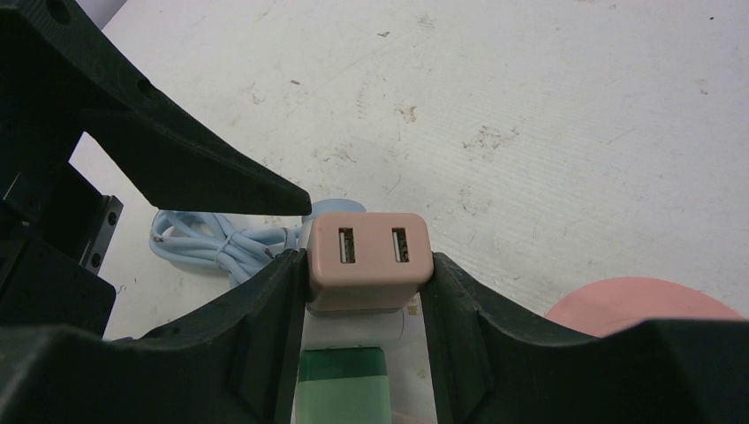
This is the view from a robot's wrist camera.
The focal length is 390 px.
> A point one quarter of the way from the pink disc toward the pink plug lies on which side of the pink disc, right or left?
left
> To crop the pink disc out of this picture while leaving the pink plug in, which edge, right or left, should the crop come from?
right
